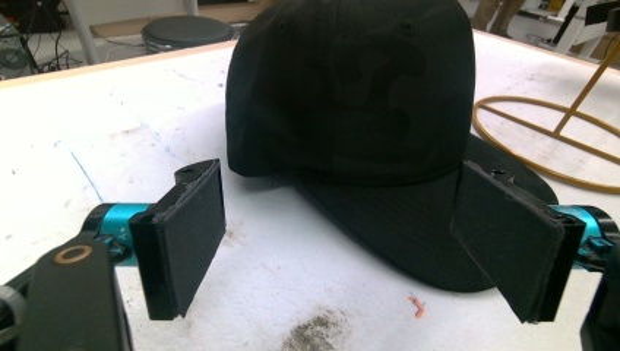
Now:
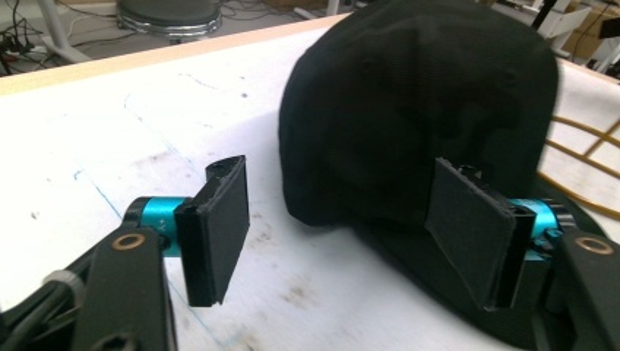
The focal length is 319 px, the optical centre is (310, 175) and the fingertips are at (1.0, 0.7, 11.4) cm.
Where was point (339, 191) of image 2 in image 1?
[266, 143]
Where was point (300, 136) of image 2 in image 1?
[234, 96]
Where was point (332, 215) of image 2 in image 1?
[264, 167]
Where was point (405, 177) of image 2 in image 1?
[321, 126]
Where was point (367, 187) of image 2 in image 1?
[289, 137]
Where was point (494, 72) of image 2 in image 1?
[390, 22]
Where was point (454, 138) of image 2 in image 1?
[355, 81]
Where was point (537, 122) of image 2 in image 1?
[446, 70]
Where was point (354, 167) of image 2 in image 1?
[275, 119]
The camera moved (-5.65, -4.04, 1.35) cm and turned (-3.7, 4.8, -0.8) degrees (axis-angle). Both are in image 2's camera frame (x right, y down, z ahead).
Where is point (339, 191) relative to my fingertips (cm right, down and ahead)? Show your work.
In image 1: (266, 143)
Lens distortion: small
Corrected for the turn = (266, 143) rotated by (3.7, -4.8, 0.8) degrees = (238, 121)
Disparity in x = 238 − 339 = -101 px
Pixels from centre = 238 − 310 = -72 px
Depth = (focal length × move right − pixels from centre × move ahead) / disparity = (319 × (-5.65) − (-72) × 1.35) / (-101) = (-1802.35 − (-97.2)) / (-101) = -1705.15 / (-101) = 16.9 cm
Right of the camera = (x − centre x) × depth / focal length = (339 − 310) × 16.9 / 319 = 1.5 cm
Down from the camera = (y − centre y) × depth / focal length = (191 − 175) × 16.9 / 319 = 0.8 cm
From the fingertips = (right, down, depth) − fingertips = (1.5, 0.8, 16.9) − (1.0, 0.7, 11.4) = (0.5, 0.1, 5.5) cm
If I closed now, would that point be between the fingertips? no
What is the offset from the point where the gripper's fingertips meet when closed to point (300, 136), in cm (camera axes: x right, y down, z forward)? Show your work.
In image 1: (234, 96)
Lens distortion: small
Corrected for the turn = (234, 96) rotated by (3.7, -4.8, 0.8) degrees = (205, 70)
Disparity in x = 205 − 300 = -95 px
Pixels from centre = 205 − 310 = -105 px
Depth = (focal length × move right − pixels from centre × move ahead) / disparity = (319 × (-5.65) − (-105) × 1.35) / (-95) = (-1802.35 − (-141.75)) / (-95) = -1660.6 / (-95) = 17.5 cm
Right of the camera = (x − centre x) × depth / focal length = (300 − 310) × 17.5 / 319 = -0.5 cm
Down from the camera = (y − centre y) × depth / focal length = (136 − 175) × 17.5 / 319 = -2.1 cm
From the fingertips = (right, down, depth) − fingertips = (-0.5, -2.1, 17.5) − (1.0, 0.7, 11.4) = (-1.5, -2.8, 6.1) cm
If I closed now, would that point be between the fingertips? no
